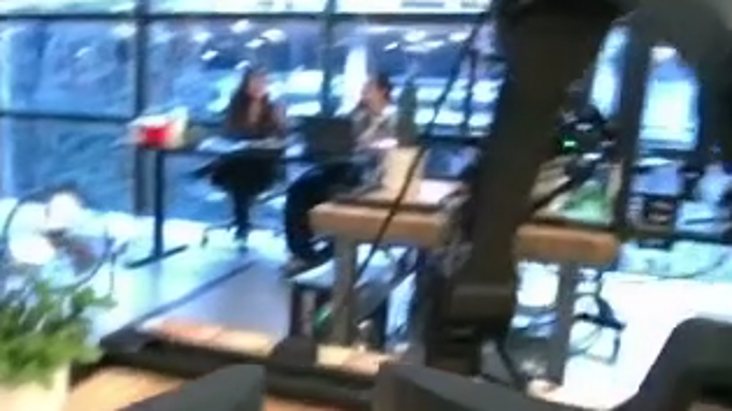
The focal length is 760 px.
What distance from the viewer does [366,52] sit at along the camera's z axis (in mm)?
4496

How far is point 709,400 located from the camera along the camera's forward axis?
0.707ft

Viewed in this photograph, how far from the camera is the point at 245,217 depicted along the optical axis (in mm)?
4406

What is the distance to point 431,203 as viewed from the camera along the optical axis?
2116 millimetres

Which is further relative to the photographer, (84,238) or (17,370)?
(84,238)

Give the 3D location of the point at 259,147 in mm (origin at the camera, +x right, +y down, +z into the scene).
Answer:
(-630, -333, 4367)

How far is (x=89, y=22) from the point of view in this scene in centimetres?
475.7

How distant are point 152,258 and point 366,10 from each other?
6.334ft

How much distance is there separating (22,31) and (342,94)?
221.0 cm

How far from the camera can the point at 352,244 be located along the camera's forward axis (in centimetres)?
206.0

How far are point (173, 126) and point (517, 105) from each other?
13.337ft

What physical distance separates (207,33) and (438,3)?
1392mm

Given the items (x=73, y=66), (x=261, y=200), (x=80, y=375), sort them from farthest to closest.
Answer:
(x=73, y=66)
(x=261, y=200)
(x=80, y=375)

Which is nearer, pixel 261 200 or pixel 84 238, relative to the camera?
pixel 84 238

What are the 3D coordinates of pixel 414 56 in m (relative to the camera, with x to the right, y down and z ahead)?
(0.254, -0.835, 4.443)

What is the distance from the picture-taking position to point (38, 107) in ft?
15.834

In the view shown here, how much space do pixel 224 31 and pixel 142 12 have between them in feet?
1.842

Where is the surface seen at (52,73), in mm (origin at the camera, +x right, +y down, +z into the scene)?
(-2075, -883, 4816)

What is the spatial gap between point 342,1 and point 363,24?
0.605 ft

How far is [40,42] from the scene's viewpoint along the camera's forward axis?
15.795 feet

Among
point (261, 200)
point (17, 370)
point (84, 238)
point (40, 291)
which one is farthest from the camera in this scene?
point (261, 200)

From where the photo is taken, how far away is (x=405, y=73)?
446.7 cm

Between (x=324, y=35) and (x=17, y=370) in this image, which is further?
(x=324, y=35)
